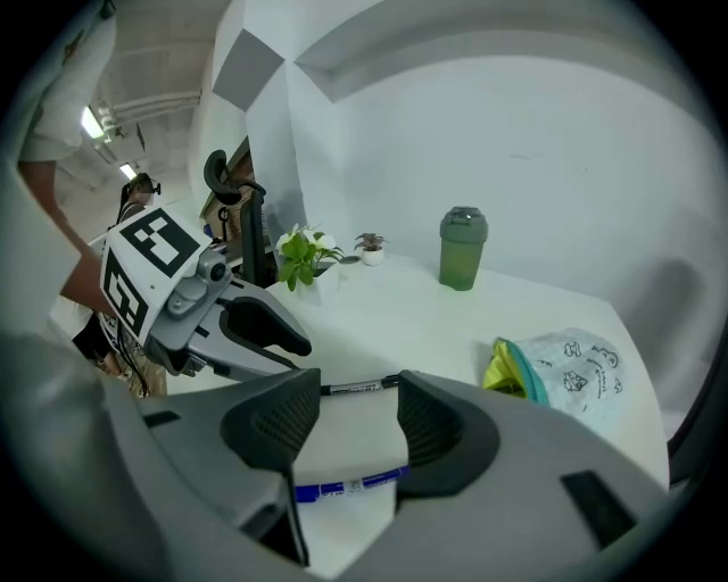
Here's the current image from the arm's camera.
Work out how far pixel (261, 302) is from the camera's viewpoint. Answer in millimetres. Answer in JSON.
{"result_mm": 162}
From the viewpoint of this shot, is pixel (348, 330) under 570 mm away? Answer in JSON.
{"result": true}
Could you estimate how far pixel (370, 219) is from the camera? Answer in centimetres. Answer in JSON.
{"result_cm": 62.0}
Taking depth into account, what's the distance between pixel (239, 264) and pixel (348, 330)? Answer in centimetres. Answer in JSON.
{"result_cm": 105.2}
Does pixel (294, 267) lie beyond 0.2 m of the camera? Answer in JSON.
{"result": true}
